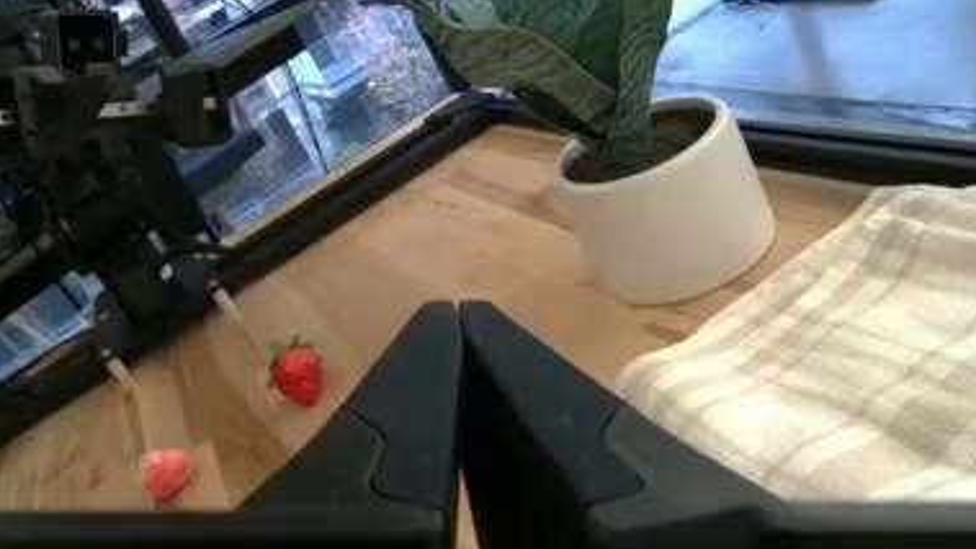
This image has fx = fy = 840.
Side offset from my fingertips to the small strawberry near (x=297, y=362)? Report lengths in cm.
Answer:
Maybe 6.7 centimetres to the left.
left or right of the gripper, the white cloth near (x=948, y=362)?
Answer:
It's right for the white cloth near (x=948, y=362).
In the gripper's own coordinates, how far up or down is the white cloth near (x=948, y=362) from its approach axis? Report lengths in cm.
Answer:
Shift 9.6 centimetres down to line up.
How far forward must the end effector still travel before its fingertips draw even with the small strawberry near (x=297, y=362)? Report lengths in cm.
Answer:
That'd be 35.6 centimetres.
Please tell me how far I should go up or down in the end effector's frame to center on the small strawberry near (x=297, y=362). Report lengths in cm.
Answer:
Nudge it 22.5 centimetres down.
